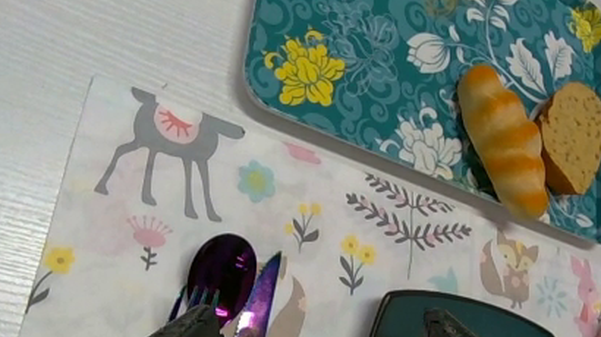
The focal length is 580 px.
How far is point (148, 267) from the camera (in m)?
0.32
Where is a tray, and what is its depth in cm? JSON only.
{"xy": [368, 30], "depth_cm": 43.7}
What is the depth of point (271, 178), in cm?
37.1
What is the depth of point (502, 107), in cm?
44.5
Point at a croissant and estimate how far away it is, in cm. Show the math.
Pixel: (504, 136)
Opposite edges: (473, 68), (542, 214)
Size in the image = sqrt((542 - 473)^2 + (214 - 68)^2) = 161 px
Actual size: about 12.8 cm
Depth = focal length * actual size / size in the image = 580 * 12.8 / 161 = 46.1 cm
